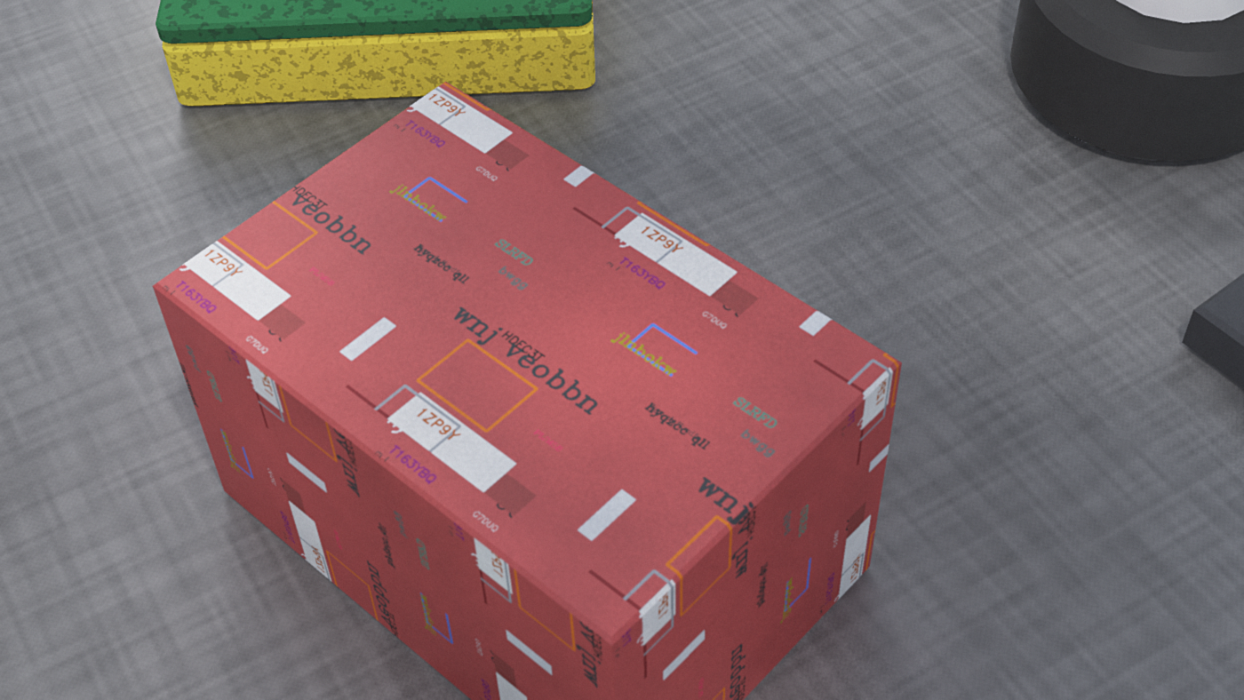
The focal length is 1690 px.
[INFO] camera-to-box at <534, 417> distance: 29.0 centimetres.
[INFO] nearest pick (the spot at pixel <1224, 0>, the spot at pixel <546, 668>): The spot at pixel <546, 668>.
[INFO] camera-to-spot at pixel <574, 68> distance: 43.8 centimetres.
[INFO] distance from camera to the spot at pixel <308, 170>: 42.9 centimetres.
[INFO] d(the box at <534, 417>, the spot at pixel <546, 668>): 4.3 centimetres.
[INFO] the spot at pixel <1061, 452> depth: 36.6 centimetres.
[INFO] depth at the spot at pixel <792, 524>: 29.7 centimetres.
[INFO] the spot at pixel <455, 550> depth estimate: 28.5 centimetres.
